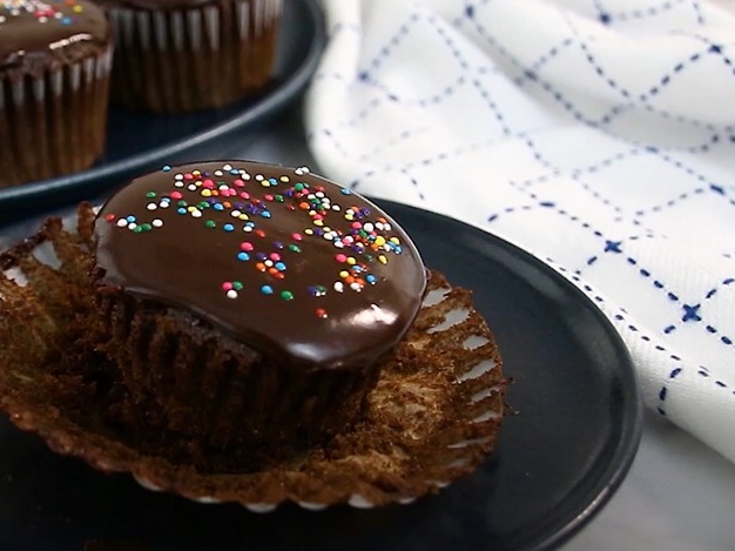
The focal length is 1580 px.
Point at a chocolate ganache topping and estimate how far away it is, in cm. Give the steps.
Pixel: (265, 260)
Opposite edges: (99, 213), (418, 302)
Apparent size = √((418 - 99)² + (302 - 213)²) = 331 px
Actual size ≈ 6.4 cm
Distance = focal length · actual size / apparent size = 1580 · 6.4 / 331 = 30.5 cm
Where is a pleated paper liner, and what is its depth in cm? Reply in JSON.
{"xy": [352, 466], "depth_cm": 30.0}
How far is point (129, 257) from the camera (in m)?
0.302
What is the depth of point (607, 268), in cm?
37.7
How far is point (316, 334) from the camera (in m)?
0.289
